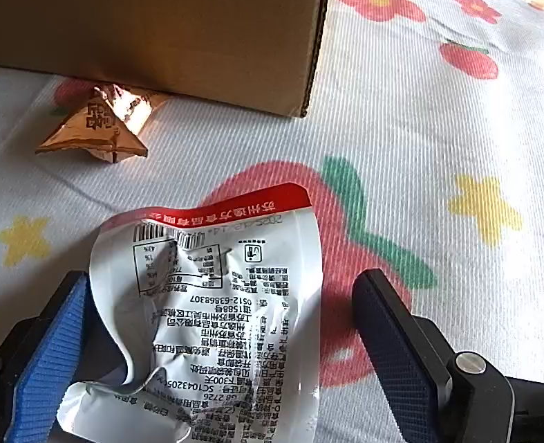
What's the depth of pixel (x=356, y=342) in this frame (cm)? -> 11.8
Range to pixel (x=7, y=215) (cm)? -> 12.8
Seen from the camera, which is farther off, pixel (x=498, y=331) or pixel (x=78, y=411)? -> pixel (x=498, y=331)
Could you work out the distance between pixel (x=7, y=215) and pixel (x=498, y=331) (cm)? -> 16.9
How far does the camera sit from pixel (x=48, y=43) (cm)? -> 14.8
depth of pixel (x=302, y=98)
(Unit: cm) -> 15.1
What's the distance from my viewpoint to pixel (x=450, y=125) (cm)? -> 16.7
